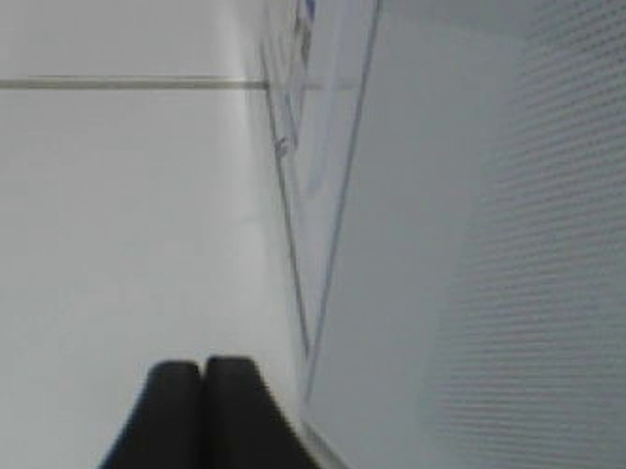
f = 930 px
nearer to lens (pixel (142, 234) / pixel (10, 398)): pixel (10, 398)
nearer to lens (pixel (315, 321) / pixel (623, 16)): pixel (623, 16)
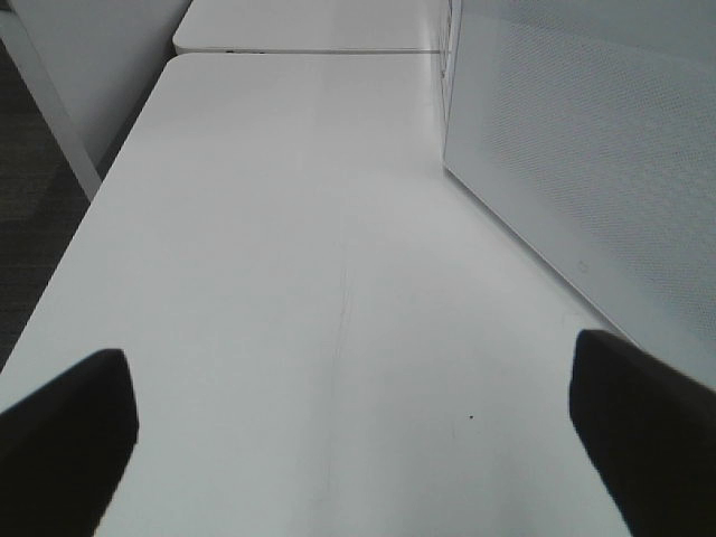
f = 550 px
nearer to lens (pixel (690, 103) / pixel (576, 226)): pixel (690, 103)
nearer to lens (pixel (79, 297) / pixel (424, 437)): pixel (424, 437)
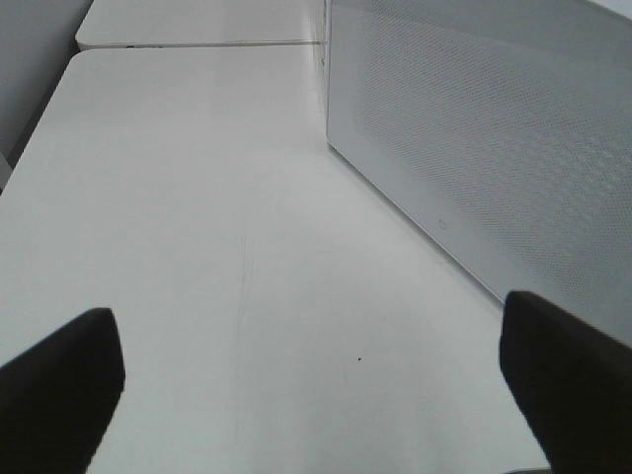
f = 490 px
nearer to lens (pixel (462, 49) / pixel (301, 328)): pixel (462, 49)
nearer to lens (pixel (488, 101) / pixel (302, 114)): pixel (488, 101)
